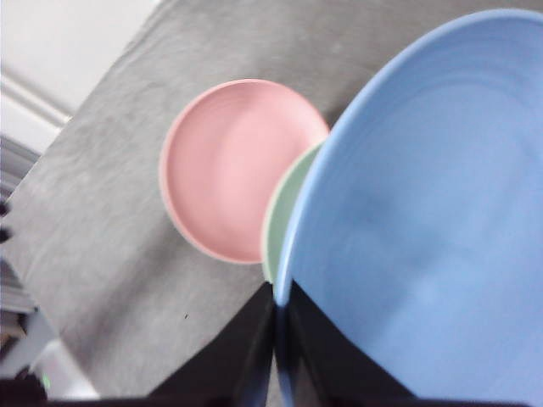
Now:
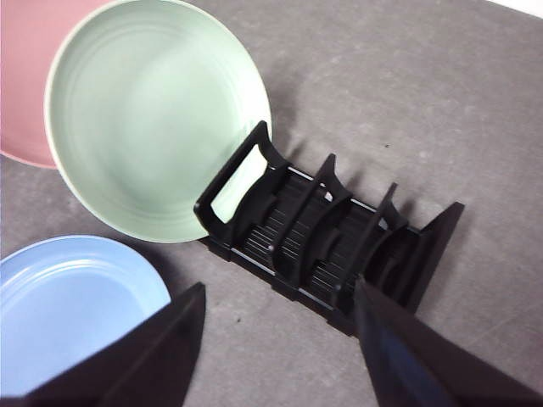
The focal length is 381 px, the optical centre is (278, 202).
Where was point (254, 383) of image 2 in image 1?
out of view
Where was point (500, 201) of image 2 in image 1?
out of view
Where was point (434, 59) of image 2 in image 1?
out of view
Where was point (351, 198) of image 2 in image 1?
out of view
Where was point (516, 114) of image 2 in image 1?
out of view
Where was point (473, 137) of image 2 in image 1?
out of view
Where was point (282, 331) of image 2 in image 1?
out of view
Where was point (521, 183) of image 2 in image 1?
out of view
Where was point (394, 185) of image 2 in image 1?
out of view
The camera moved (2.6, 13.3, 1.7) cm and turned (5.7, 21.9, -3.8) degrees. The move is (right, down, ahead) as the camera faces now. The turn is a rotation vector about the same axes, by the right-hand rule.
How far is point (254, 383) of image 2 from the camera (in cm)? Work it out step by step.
Same point in image 1: out of view, so can't triangulate
Depth by eye ≈ 31.3 cm
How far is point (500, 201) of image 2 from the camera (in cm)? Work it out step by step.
Same point in image 1: out of view, so can't triangulate
Depth by eye ≈ 38.2 cm
